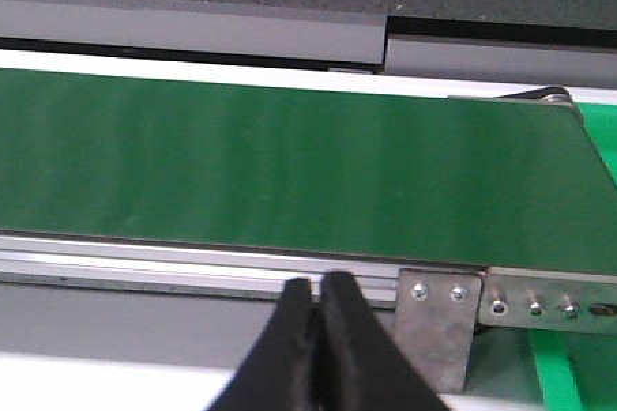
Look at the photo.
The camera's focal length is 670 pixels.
Based on this wrist cam shot, is the bolted metal bracket left of where the TCP is now? Reply YES or NO.
NO
